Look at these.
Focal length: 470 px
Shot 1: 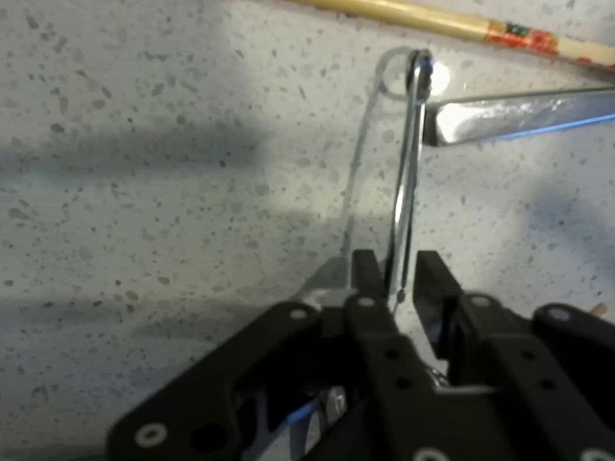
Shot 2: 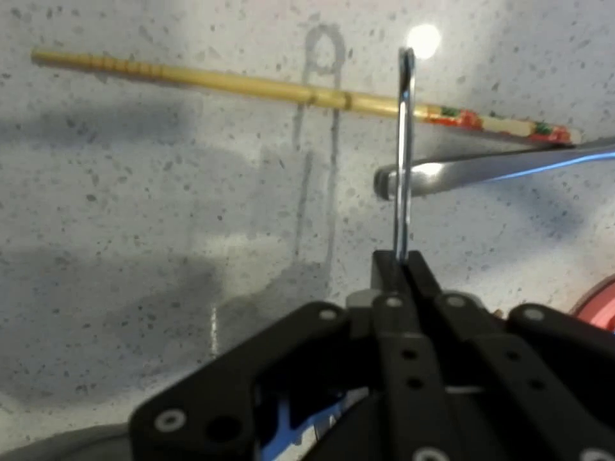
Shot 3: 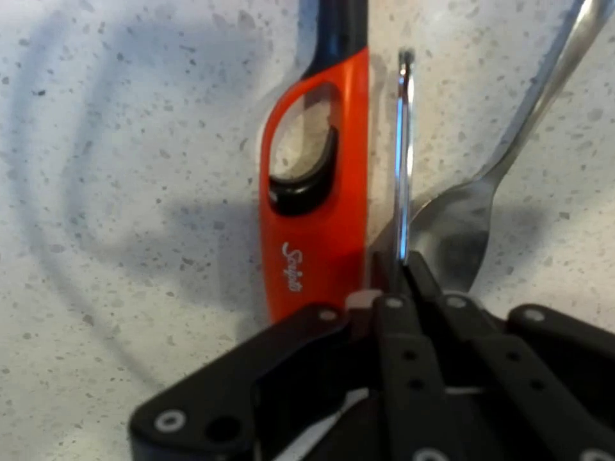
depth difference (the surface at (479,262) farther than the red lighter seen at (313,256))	2.8 centimeters
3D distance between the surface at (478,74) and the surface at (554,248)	8.9 centimeters
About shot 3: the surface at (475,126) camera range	18.1 centimeters
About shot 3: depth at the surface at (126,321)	20.3 centimeters
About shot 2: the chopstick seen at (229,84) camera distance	18.0 centimeters
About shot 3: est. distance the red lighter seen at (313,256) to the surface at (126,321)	9.4 centimeters
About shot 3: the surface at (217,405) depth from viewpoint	8.9 centimeters
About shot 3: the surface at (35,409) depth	21.9 centimeters
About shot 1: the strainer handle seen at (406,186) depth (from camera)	17.7 centimeters
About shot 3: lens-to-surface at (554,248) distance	21.0 centimeters
